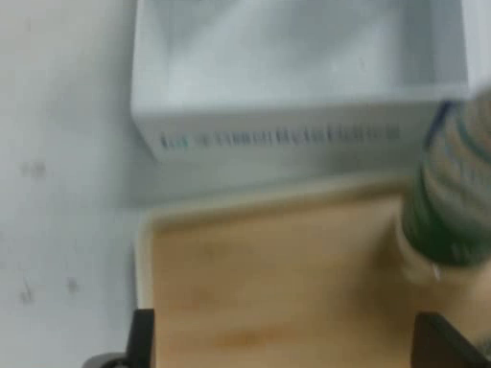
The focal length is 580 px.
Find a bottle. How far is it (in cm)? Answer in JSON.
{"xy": [445, 222], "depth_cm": 28.9}
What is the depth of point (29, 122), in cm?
46.3
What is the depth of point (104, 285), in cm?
41.4
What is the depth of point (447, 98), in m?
0.320
